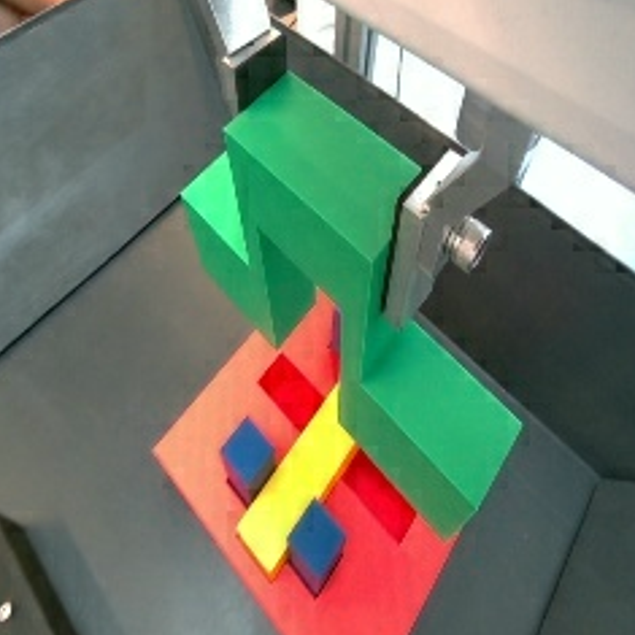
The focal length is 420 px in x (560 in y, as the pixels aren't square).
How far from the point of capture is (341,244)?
0.400ft

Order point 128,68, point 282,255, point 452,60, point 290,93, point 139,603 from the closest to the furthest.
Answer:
point 452,60
point 290,93
point 282,255
point 139,603
point 128,68

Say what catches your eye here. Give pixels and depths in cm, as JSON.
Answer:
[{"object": "board", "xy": [212, 430], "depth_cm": 37.6}]

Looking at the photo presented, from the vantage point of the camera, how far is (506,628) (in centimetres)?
36.8

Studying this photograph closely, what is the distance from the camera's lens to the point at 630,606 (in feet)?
1.109

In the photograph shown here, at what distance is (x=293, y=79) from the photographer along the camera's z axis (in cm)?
14.9

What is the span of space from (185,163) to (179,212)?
0.171ft

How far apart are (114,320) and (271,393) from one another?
21.8cm

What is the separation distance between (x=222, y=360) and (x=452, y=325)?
25.7cm

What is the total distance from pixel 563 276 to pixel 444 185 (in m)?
0.307

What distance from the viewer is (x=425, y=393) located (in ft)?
0.530

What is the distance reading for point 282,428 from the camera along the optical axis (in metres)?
0.379

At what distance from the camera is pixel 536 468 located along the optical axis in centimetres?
42.7

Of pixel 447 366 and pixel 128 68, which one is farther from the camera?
pixel 128 68

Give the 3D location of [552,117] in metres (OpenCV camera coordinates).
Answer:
(0.036, -0.023, 0.064)

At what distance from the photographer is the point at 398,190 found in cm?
12.6

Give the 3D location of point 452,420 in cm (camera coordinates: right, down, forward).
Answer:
(5.0, 2.9, 15.7)

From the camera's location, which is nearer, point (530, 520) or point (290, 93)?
point (290, 93)
